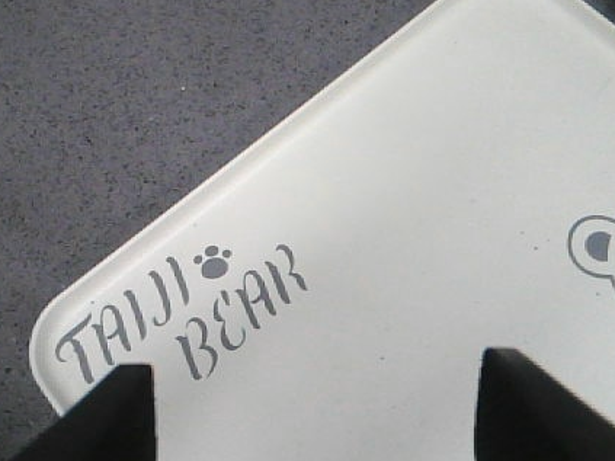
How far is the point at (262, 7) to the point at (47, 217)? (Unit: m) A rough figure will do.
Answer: 0.19 meters.
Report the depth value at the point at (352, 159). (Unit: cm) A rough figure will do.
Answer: 41 centimeters.
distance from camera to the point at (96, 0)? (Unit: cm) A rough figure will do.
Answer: 48 centimeters.
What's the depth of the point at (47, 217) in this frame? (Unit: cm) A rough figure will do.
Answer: 42 centimeters.
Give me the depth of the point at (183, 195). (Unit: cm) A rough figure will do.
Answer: 42 centimeters.
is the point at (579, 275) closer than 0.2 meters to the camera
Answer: No.
